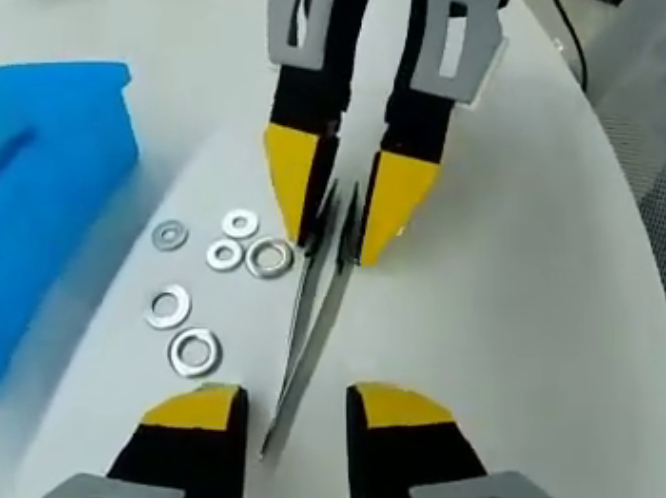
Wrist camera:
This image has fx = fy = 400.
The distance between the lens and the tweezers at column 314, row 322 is 14.4 centimeters.
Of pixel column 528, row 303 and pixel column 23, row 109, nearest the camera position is pixel column 528, row 303.
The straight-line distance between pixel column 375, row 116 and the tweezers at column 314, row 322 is 13.2 centimeters.
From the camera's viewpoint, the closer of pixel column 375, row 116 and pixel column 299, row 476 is pixel column 299, row 476.
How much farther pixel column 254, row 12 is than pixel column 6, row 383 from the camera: 20.4 centimeters.
